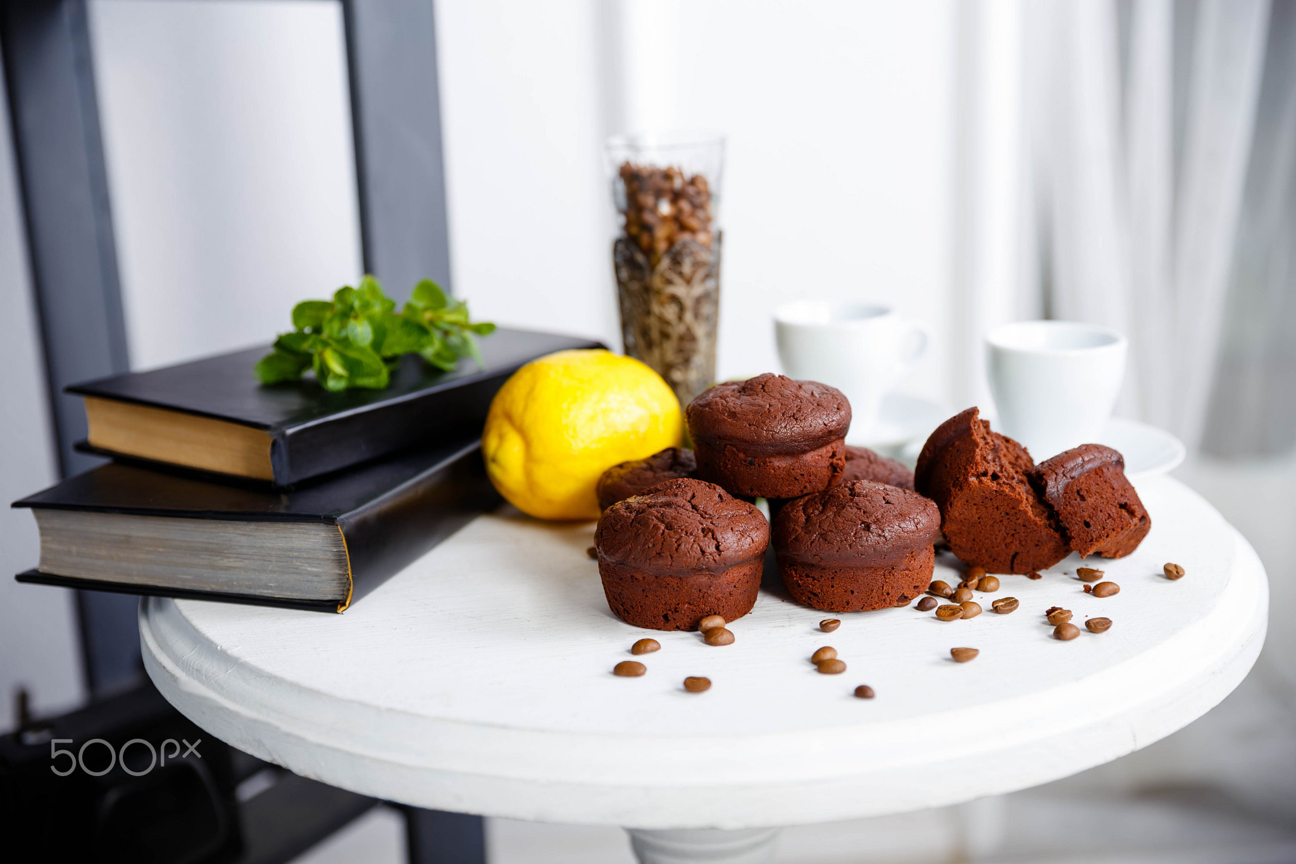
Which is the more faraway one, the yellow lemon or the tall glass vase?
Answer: The tall glass vase
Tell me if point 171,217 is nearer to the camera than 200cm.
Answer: Yes
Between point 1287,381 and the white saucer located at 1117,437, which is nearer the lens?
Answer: The white saucer located at 1117,437
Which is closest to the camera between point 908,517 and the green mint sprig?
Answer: Point 908,517
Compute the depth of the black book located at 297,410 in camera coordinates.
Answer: Approximately 58.5cm
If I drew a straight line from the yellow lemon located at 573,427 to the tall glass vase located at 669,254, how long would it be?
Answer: Approximately 13.5cm
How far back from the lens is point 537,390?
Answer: Approximately 60.3cm
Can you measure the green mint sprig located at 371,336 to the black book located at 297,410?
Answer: Approximately 5.6cm
